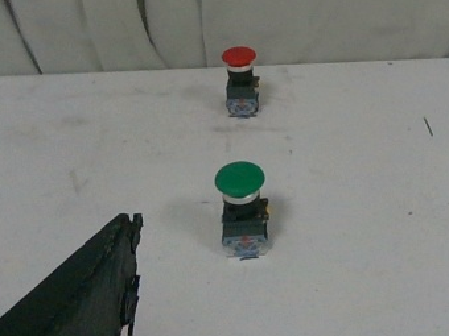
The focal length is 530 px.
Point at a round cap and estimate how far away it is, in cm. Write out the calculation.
Pixel: (241, 178)
Opposite edges: (216, 187), (261, 172)
Size in pixels = √((261 − 216)² + (187 − 172)²) = 47 px
Real size ≈ 3.6 cm
Distance = focal length × real size / size in pixels = 530 × 3.6 / 47 = 40.6 cm
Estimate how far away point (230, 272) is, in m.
0.420
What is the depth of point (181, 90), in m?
0.667
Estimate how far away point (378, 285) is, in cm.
40.5
